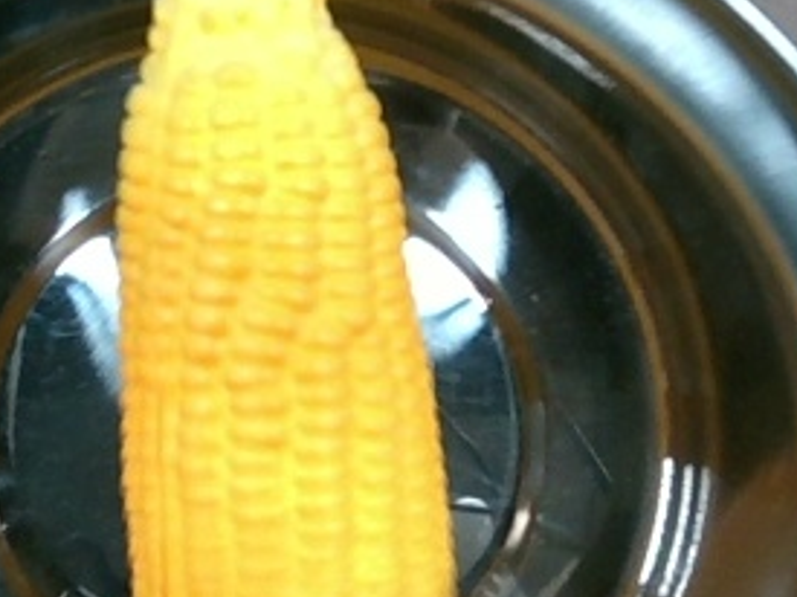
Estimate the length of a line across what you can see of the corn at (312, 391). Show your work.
Real size ~ 4.2 cm
Edge pixels: (124, 406), (430, 383)
Apparent size = sqrt((430 - 124)**2 + (406 - 383)**2) = 307 px
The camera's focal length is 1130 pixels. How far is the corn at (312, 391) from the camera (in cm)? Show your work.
Distance = focal length * real size / apparent size = 1130 * 4.2 / 307 = 15.5 cm
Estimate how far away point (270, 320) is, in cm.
14.8
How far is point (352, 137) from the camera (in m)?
0.152
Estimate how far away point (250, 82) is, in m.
0.149
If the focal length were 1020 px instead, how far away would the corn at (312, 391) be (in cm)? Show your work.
Distance = focal length * real size / apparent size = 1020 * 4.2 / 307 = 14.0 cm
